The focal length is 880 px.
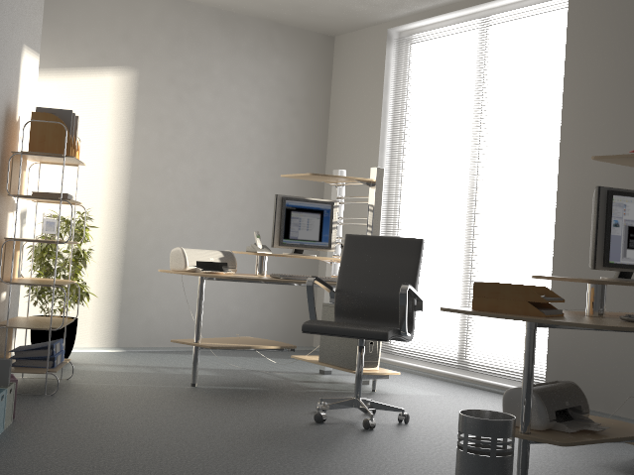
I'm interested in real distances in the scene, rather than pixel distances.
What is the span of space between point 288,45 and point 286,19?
28 cm

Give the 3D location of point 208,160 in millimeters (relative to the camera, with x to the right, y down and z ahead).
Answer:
(-941, -674, 7651)

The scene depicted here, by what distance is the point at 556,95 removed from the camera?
6.18 metres

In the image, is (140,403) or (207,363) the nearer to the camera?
(140,403)

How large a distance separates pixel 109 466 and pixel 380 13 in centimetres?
500

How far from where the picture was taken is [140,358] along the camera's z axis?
688cm

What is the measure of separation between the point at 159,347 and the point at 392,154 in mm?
2601

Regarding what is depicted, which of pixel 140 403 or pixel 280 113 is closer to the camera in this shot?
pixel 140 403

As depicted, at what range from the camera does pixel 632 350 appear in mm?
5479

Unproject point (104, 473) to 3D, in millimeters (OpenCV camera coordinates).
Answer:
(-831, 924, 3472)

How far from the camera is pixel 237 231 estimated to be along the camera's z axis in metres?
7.84

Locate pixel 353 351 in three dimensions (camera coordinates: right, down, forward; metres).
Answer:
(0.25, 0.78, 6.02)

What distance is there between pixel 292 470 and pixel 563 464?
4.45 feet

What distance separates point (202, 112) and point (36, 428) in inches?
157

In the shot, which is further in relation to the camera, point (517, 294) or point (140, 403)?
point (140, 403)

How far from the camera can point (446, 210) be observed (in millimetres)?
7037

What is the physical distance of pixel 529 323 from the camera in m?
3.42

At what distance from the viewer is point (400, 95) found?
774 centimetres

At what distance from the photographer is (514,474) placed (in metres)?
3.92

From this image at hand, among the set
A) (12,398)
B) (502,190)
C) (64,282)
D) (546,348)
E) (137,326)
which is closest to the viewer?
(12,398)

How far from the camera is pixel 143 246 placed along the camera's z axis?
289 inches

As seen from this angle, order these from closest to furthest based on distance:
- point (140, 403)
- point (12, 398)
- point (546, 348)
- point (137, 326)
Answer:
point (12, 398), point (140, 403), point (546, 348), point (137, 326)

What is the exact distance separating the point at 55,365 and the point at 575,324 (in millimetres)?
3190
